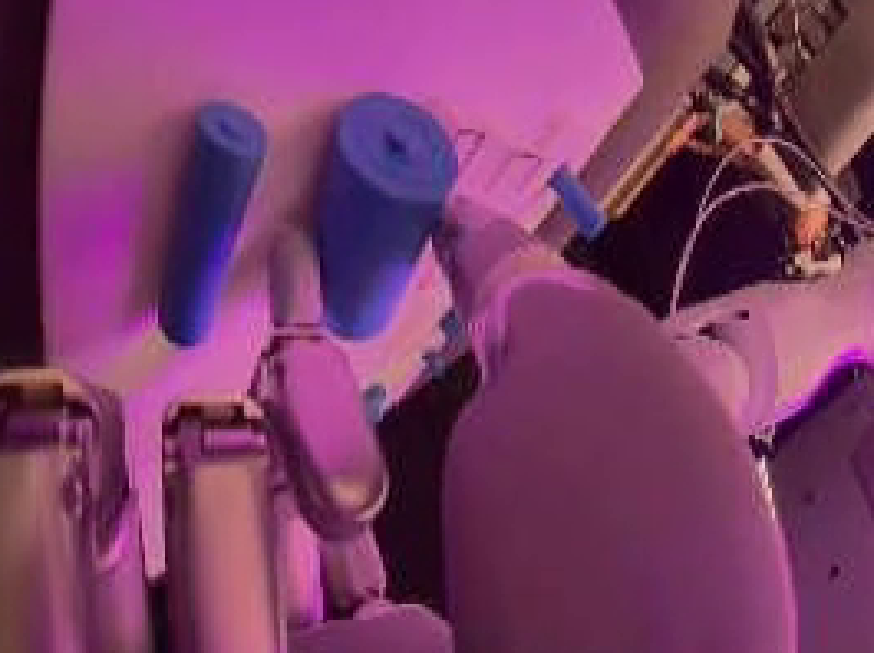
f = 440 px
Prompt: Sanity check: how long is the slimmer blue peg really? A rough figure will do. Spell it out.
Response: five centimetres

